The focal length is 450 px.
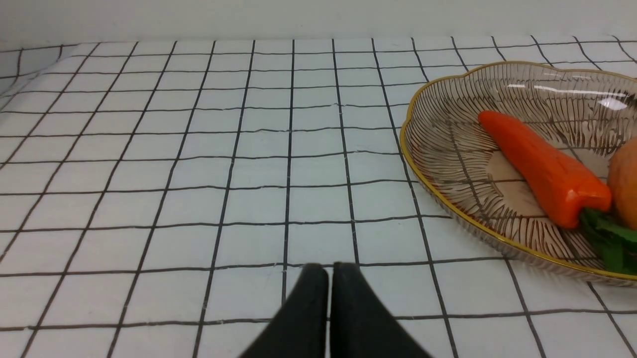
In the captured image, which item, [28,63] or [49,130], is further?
[28,63]

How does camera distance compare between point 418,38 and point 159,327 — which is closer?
point 159,327

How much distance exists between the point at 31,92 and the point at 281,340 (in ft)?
1.701

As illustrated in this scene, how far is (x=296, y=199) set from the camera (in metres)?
0.357

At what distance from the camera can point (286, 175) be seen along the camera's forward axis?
14.94 inches

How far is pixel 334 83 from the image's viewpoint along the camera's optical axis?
506 millimetres

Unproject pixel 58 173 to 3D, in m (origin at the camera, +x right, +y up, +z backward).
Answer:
(-0.218, 0.009, -0.377)

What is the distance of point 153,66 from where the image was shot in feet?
1.744

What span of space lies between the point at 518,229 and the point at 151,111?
14.02 inches

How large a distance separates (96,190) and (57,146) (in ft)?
0.271

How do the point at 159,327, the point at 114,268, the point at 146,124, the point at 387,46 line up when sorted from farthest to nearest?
the point at 387,46, the point at 146,124, the point at 114,268, the point at 159,327

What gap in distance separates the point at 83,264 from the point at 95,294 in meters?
0.030

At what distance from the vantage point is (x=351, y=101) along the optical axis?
18.72 inches

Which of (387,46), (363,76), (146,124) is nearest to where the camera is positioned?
(146,124)

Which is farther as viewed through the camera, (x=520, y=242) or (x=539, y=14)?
(x=539, y=14)

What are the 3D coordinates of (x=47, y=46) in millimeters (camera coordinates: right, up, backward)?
(-345, 175, -570)

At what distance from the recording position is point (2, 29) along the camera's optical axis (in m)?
0.559

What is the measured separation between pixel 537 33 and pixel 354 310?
0.605 m

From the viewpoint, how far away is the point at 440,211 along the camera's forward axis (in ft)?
1.143

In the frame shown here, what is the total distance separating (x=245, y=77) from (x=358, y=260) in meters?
0.293

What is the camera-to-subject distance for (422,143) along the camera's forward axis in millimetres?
399

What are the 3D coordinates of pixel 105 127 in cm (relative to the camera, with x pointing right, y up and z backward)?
(-20.5, 5.5, -43.1)

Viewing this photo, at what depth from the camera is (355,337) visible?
0.261ft
